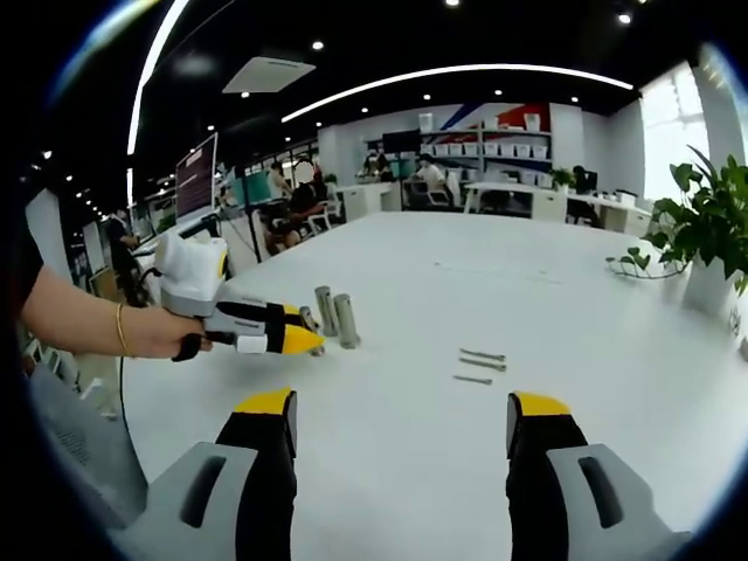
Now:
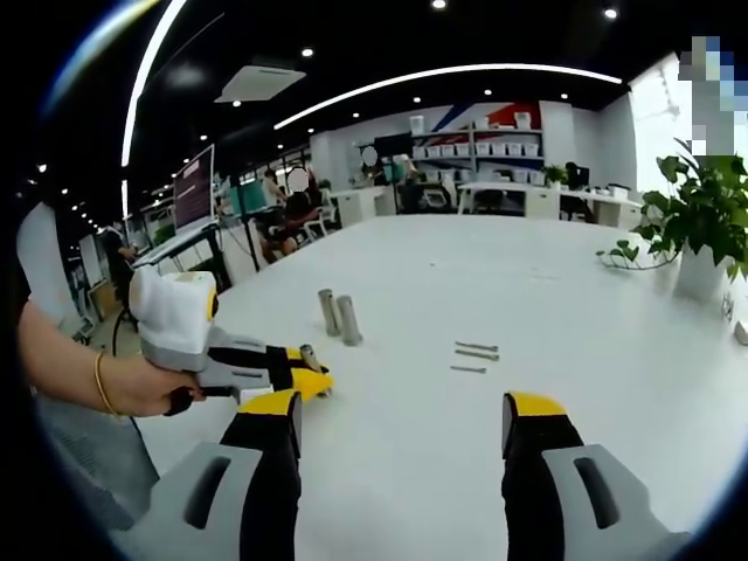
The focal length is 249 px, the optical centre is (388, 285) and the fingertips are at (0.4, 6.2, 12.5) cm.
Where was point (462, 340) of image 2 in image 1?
[467, 348]
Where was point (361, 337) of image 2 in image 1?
[359, 338]
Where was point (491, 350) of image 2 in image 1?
[498, 359]
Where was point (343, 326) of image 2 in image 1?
[339, 327]
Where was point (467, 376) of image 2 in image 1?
[472, 386]
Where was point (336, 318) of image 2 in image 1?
[332, 318]
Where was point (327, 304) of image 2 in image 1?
[324, 302]
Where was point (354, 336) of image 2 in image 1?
[352, 337]
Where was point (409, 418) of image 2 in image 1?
[407, 429]
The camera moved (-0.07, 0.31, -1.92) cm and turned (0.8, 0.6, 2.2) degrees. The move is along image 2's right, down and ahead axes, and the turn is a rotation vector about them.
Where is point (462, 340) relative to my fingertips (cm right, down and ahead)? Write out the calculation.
Same point in image 1: (467, 348)
Lens distortion: small
Without the rotation = (467, 348) rotated by (-0.8, -0.6, -2.2) degrees = (467, 348)
Shift in y = 348 - 340 = 8 px, too small to triangulate
Depth by eye ≈ 29.6 cm
Right of the camera ≈ 9.1 cm
Down from the camera ≈ 6.8 cm
Offset = (right, down, depth) - fingertips = (9.1, 6.8, 29.6) - (0.4, 6.2, 12.5) = (8.7, 0.6, 17.1) cm
Between the fingers? no
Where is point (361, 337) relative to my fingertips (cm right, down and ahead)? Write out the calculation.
Same point in image 1: (359, 338)
Lens distortion: small
Without the rotation = (359, 338) rotated by (-0.8, -0.6, -2.2) degrees = (358, 343)
Shift in y = 343 - 337 = 6 px, too small to triangulate
Depth by eye ≈ 32.3 cm
Right of the camera = (x - centre x) · depth / focal length = (361 - 388) · 32.3 / 249 = -3.5 cm
Down from the camera = (y - centre y) · depth / focal length = (337 - 285) · 32.3 / 249 = 6.7 cm
Offset = (right, down, depth) - fingertips = (-3.5, 6.7, 32.3) - (0.4, 6.2, 12.5) = (-3.9, 0.5, 19.8) cm
Between the fingers? no
